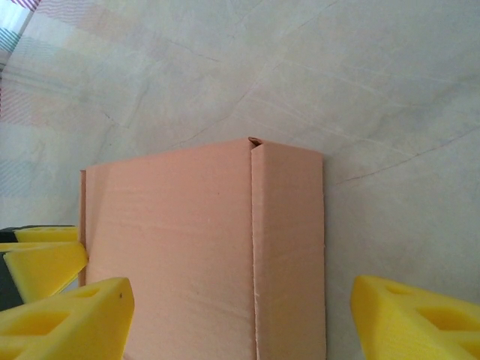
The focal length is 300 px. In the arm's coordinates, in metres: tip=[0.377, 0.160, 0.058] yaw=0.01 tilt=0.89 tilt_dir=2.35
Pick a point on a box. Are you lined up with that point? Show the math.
Box: at (212, 228)
Spot straight below the gripper: (248, 290)
Error right in the image: about -0.016 m
Error up in the image: about 0.019 m
Image right, in the arm's axes = (cos(yaw), sin(yaw)) = (cos(0.01), sin(0.01)) = (1.000, 0.010)
Image up, in the arm's axes = (-sin(yaw), cos(yaw)) = (-0.010, 1.000)
Move = error right * image right + error up * image up = -0.016 * (1.000, 0.010) + 0.019 * (-0.010, 1.000) = (-0.016, 0.019) m
New position = tip + move = (0.377, 0.160) + (-0.016, 0.019) = (0.361, 0.179) m
Distance to move = sqrt((-0.016)^2 + 0.019^2) = 0.025 m
Lined up (within 0.02 m)? 0.025 >= 0.02, so no
